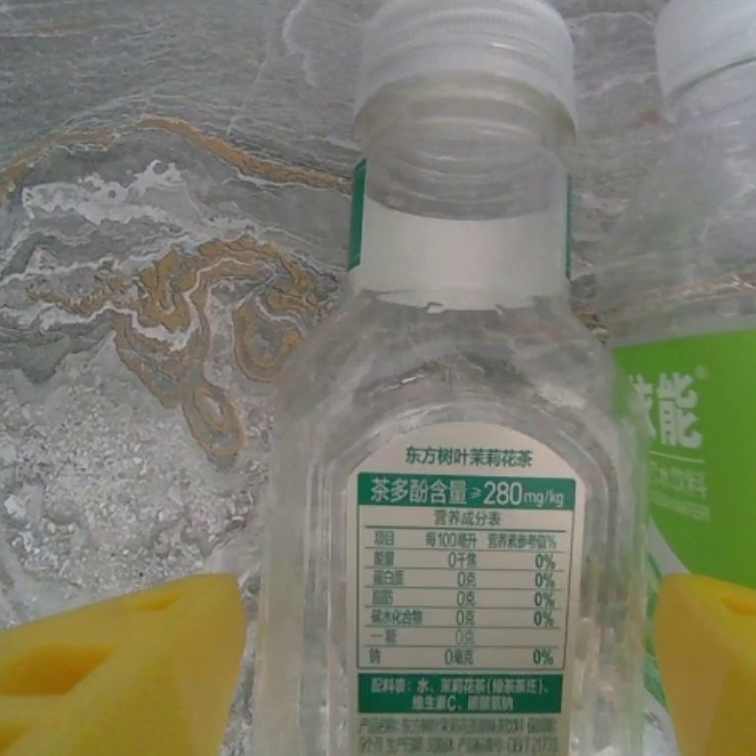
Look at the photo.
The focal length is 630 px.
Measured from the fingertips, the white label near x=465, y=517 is 1.9 cm away.
